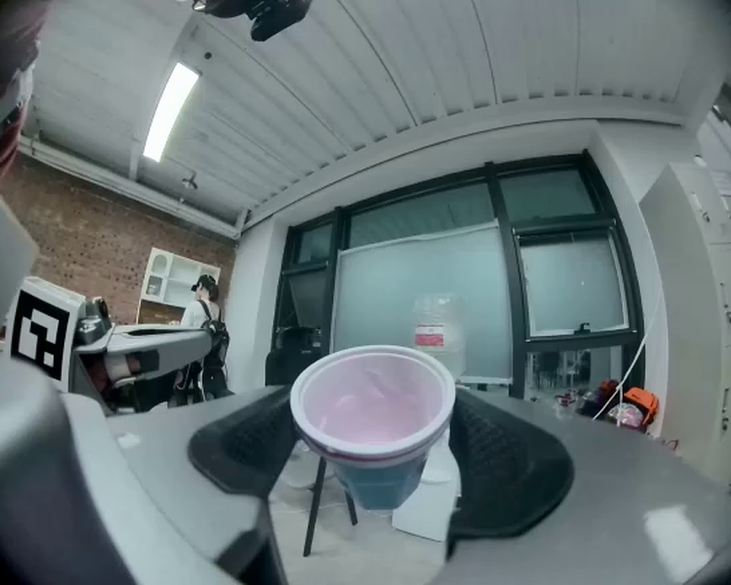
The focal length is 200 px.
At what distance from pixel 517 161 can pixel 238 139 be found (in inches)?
104.64

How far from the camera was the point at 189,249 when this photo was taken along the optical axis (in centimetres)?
250.0

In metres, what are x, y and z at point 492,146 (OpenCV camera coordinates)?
(1.025, -1.198, 1.262)

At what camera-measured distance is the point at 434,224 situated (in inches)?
70.59

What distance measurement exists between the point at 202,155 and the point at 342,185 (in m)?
1.697

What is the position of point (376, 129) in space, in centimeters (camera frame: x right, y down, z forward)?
(9.3, -148.7, 153.8)

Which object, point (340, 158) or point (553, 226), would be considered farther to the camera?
point (340, 158)

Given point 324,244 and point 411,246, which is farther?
point 324,244

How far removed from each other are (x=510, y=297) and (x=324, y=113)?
2.091 metres

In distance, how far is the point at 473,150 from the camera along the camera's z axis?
134.5cm

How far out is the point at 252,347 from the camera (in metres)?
2.261

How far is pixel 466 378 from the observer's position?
51.99 inches

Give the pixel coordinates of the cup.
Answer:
(371,415)

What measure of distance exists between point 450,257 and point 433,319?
0.870 meters

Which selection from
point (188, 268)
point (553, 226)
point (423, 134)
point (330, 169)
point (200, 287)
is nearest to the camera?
point (553, 226)

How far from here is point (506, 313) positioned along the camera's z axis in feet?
4.120

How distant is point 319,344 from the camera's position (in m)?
2.027

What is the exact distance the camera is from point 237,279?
287.5cm
